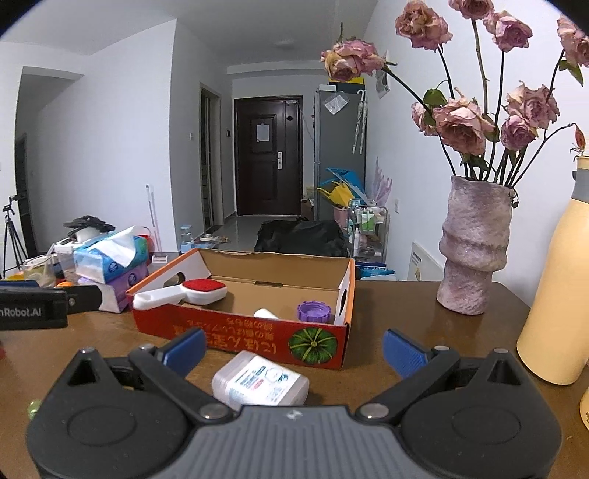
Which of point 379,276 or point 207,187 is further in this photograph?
point 207,187

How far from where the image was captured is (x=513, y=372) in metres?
0.063

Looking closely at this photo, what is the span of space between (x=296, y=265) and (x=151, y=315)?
0.285 m

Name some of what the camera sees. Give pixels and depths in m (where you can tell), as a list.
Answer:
- purple cap (312,312): 0.426 m
- white bottle (265,314)
- clear labelled plastic bottle (260,383)
- red cardboard box (239,336): 0.337 m
- yellow flask (556,294)

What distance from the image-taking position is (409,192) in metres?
1.487

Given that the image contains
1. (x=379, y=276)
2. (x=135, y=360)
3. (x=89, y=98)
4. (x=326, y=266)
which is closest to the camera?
(x=135, y=360)

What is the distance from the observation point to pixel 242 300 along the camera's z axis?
19.82 inches

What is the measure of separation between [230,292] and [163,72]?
2.805m

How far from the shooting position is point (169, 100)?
216.4 cm

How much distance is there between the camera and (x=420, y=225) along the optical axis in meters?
1.327

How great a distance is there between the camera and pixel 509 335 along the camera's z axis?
0.360m

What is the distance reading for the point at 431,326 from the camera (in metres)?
0.412

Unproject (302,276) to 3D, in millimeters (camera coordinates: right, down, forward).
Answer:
(13, 21, 540)

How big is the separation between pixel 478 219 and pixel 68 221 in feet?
13.010

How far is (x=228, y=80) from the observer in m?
3.802

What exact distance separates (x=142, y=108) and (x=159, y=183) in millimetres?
862

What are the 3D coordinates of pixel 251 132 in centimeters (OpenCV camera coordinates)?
(-76.2, -228.9, 428.2)

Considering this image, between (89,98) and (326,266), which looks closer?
(326,266)
